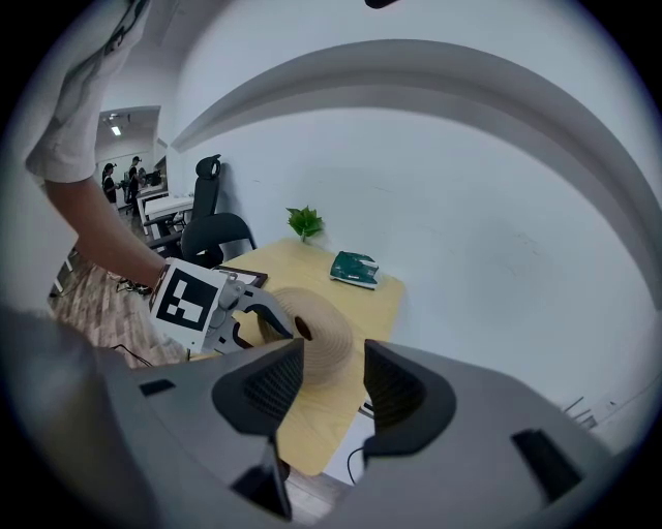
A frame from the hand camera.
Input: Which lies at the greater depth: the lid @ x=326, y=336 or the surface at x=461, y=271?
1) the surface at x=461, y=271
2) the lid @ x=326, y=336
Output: 1
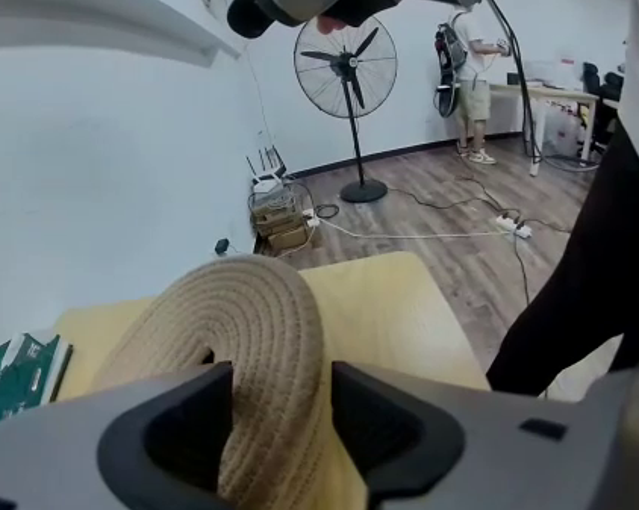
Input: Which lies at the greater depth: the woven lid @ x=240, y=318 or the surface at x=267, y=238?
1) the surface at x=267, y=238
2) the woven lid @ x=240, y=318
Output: 1
